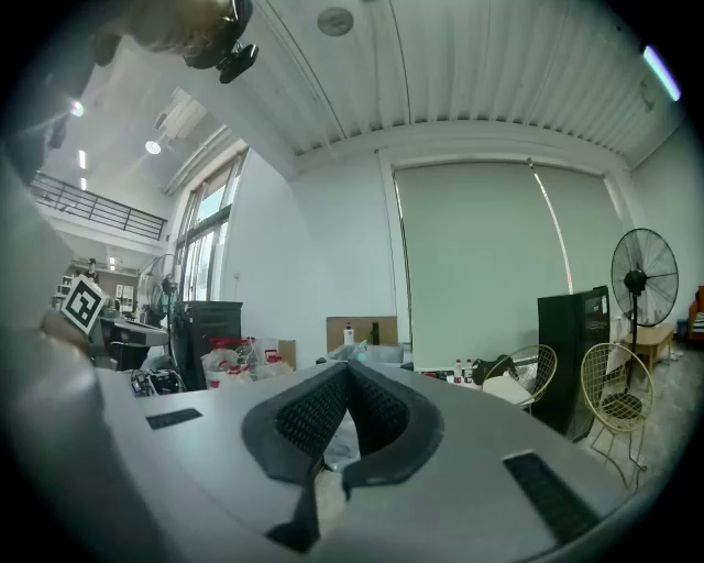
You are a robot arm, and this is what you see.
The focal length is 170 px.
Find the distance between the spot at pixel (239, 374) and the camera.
About 83.7 cm.
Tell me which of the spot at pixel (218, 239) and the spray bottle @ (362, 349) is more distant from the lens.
The spot at pixel (218, 239).
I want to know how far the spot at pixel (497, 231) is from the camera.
Depth: 125.1 cm.
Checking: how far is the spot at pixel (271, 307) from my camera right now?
Looks like 169.3 cm.
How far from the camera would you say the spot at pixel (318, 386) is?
7.8 cm from the camera.
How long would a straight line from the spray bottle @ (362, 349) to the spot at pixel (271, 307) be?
Looks like 111.1 cm.
